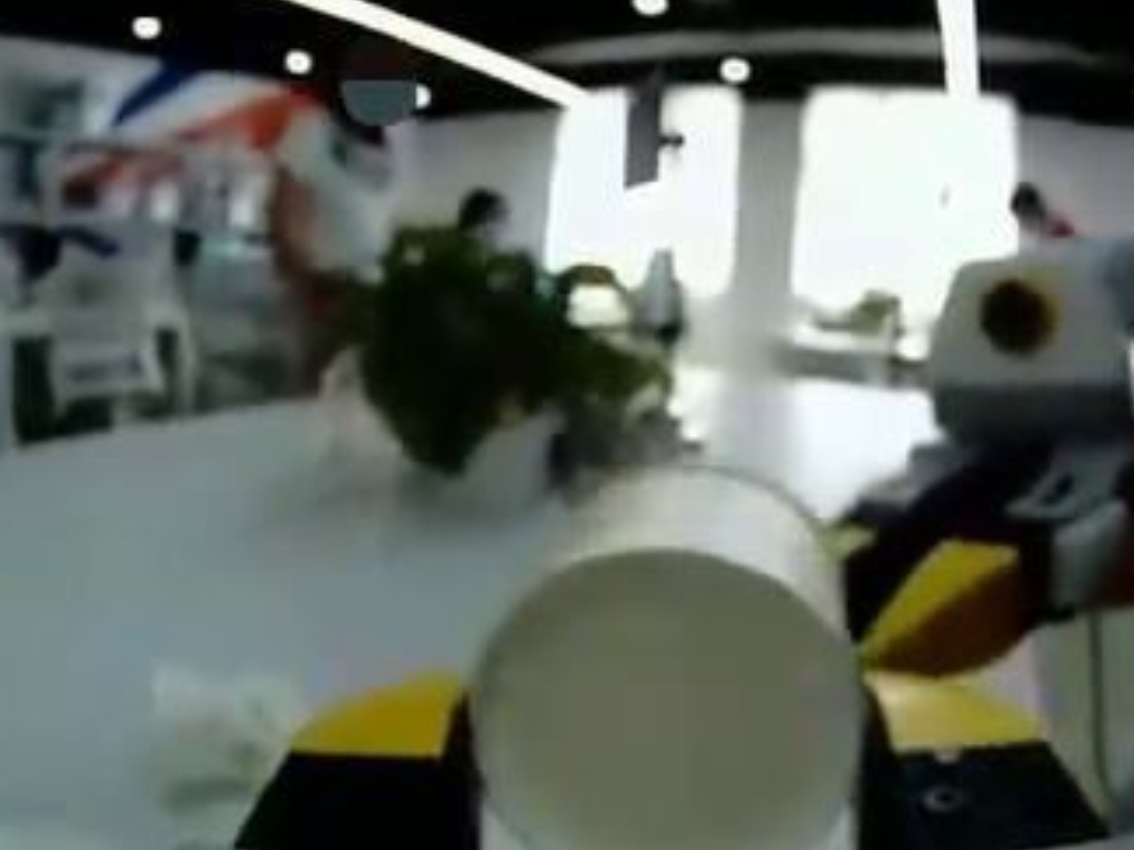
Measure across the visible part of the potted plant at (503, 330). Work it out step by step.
True size ≈ 26.5 cm
Edge pixels: (386, 423), (581, 269)
Size in pixels = √((581 − 386)² + (423 − 269)²) = 248 px
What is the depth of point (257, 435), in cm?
101.8
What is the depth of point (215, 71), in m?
4.554
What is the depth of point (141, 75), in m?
4.056
